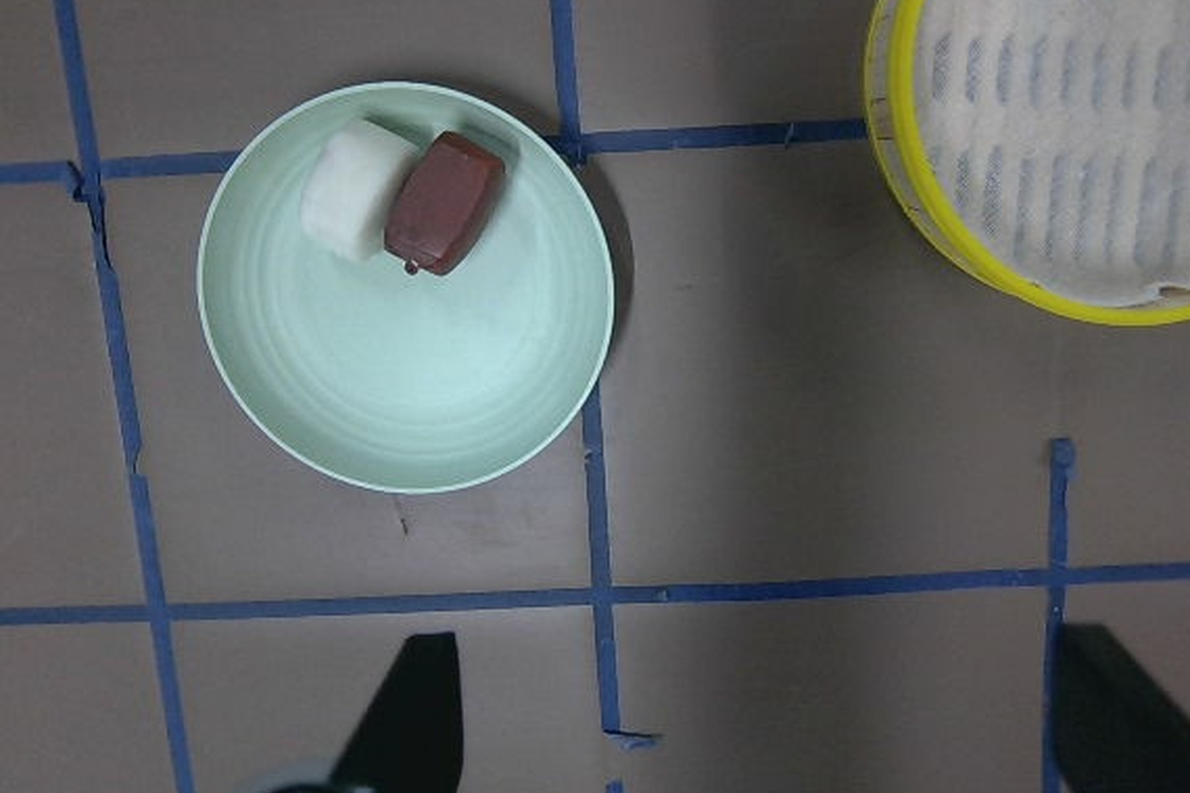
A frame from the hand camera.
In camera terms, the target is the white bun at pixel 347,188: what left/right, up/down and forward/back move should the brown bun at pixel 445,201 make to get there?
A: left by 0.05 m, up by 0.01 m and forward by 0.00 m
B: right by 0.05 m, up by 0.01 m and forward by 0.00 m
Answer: A
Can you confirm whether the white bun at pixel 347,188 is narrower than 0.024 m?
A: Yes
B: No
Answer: B
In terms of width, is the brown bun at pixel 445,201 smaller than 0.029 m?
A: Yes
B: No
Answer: B
